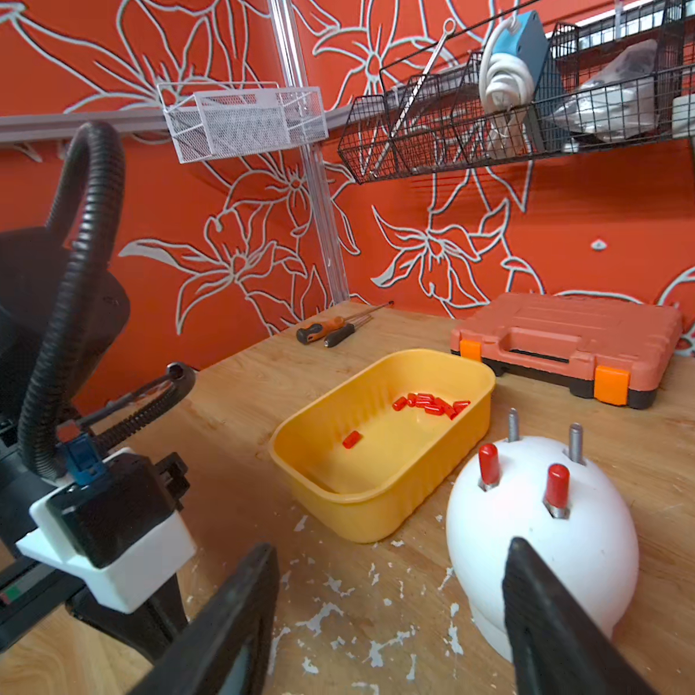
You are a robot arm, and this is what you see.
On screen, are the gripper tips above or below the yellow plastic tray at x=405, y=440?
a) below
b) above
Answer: a
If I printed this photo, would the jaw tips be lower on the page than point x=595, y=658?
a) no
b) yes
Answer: a
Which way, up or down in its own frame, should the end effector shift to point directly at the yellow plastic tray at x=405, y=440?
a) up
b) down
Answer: b
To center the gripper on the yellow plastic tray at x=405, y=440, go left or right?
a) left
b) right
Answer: b
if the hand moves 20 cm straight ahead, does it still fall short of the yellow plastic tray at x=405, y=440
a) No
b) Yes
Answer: b
